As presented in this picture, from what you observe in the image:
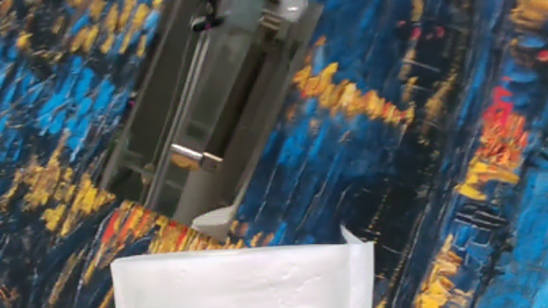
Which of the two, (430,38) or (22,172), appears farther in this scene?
(430,38)

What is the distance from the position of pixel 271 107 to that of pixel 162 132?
0.260 feet

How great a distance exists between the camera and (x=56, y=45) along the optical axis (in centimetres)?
43.0

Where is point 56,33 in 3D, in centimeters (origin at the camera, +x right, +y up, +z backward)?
(-15.2, 8.5, -43.0)

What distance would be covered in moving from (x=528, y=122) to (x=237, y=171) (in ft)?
0.702

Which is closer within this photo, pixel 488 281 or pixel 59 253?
pixel 59 253

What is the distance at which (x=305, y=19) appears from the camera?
1.438ft

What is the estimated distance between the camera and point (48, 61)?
429mm

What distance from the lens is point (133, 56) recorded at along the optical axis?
43.4 centimetres

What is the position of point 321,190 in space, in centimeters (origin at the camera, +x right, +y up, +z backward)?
(3.4, -2.7, -44.5)

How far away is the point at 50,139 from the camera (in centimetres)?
42.8

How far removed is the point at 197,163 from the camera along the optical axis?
0.366 m

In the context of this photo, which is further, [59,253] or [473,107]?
[473,107]

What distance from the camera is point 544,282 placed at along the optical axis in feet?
1.502

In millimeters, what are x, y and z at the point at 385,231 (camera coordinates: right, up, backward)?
(81, -56, -449)

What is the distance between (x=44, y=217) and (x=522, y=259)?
34.8cm

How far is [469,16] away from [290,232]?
0.201 metres

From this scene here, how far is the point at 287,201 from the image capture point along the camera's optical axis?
443mm

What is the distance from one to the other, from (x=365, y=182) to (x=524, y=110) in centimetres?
12.6

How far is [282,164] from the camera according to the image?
17.45 inches

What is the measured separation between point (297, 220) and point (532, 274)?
0.177m
